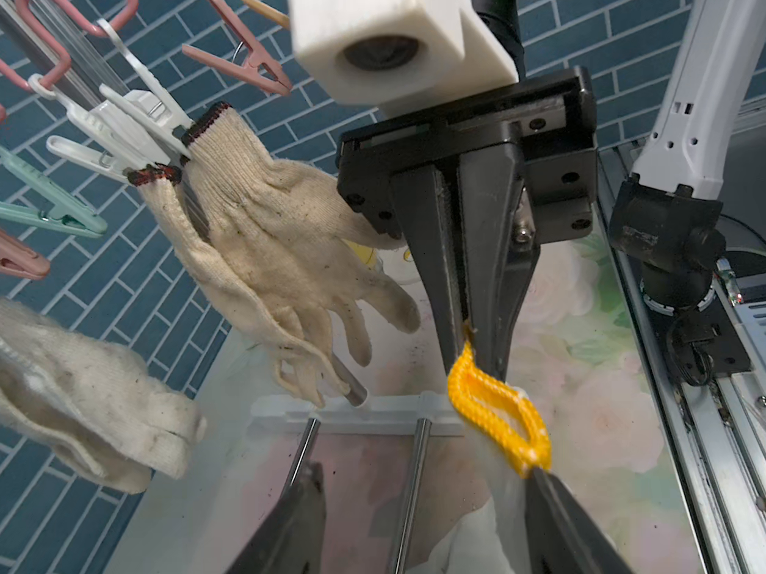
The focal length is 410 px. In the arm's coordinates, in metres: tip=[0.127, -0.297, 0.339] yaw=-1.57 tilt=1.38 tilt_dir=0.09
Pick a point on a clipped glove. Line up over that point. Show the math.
Clipped glove: pixel (283, 221)
Going straight down, the gripper lands: below the image
Offset right in the image ≈ -0.111 m
Offset up in the image ≈ 0.182 m
Image right, in the arm's axes = (cos(yaw), sin(yaw)) = (cos(-1.57), sin(-1.57)) = (0.001, -1.000)
Image up, in the arm's axes = (-sin(yaw), cos(yaw)) = (1.000, 0.001)
Move = offset right * image right + offset up * image up = -0.111 * (0.001, -1.000) + 0.182 * (1.000, 0.001) = (0.182, 0.111) m
New position = tip + move = (0.127, -0.297) + (0.182, 0.111) = (0.309, -0.186) m
Length of the move = sqrt(0.182^2 + 0.111^2) = 0.213 m
Lined up already (within 0.02 m)? 0.213 >= 0.02, so no
